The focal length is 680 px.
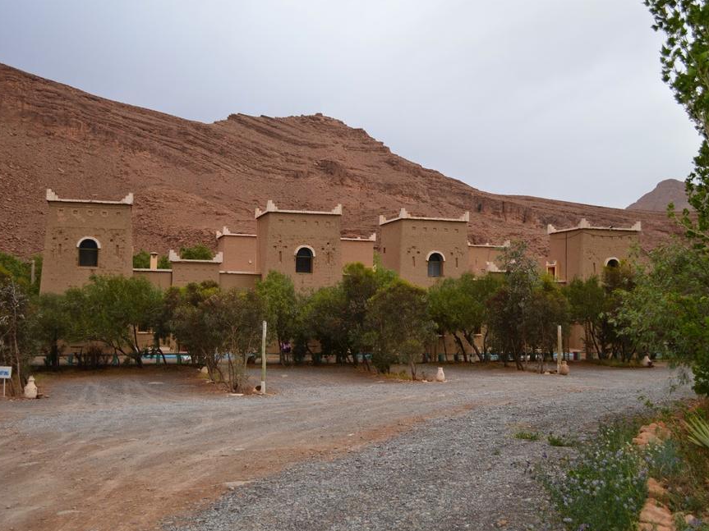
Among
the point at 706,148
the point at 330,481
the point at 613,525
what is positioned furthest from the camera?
the point at 330,481

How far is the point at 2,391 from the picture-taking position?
65.1 feet

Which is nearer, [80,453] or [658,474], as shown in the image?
[658,474]

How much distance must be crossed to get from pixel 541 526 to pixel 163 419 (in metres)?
9.65

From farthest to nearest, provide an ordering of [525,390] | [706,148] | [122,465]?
[525,390] > [122,465] > [706,148]

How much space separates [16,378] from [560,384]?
16.5 meters

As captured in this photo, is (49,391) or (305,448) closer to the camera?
(305,448)

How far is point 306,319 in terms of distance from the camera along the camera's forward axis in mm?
28942

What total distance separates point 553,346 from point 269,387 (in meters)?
13.9

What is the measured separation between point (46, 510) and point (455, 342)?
30.2 metres

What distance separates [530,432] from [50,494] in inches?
256

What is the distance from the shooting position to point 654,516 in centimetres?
523

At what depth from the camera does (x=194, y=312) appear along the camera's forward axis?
22184mm

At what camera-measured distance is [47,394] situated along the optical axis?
19669 mm

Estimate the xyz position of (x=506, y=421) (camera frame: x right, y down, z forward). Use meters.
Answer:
(2.55, 2.61, 11.39)

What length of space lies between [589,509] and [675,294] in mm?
3393

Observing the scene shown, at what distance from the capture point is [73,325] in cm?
2609

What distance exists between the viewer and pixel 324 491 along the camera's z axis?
746 centimetres

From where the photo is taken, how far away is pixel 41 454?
33.8 ft

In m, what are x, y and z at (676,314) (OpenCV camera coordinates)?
(4.62, 0.71, 9.73)

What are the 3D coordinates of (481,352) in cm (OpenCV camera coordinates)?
(688, 470, 3673)

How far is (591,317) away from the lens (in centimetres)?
3260

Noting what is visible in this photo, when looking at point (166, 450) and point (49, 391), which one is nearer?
point (166, 450)
